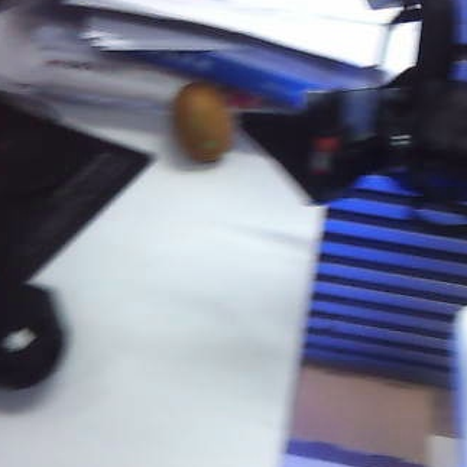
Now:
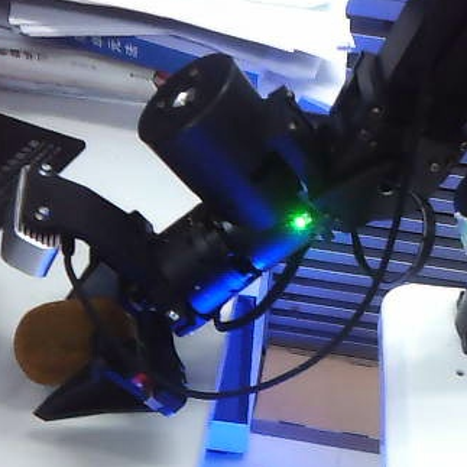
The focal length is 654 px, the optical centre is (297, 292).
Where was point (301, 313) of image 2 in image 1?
[335, 332]
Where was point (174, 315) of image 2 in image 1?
moved
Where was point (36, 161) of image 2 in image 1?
[110, 172]
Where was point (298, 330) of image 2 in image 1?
[332, 350]
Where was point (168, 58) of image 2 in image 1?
[239, 73]
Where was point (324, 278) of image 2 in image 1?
[362, 297]
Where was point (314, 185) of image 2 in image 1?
moved
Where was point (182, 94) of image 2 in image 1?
moved
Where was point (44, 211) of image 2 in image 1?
moved
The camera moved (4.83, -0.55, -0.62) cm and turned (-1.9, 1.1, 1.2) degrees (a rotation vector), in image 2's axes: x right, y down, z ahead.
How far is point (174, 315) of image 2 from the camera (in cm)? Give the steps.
Match in image 1: it moved, so can't triangulate
Estimated depth: about 37.8 cm
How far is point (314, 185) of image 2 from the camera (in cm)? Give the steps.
Match in image 1: it moved, so can't triangulate
Estimated depth: about 34.5 cm
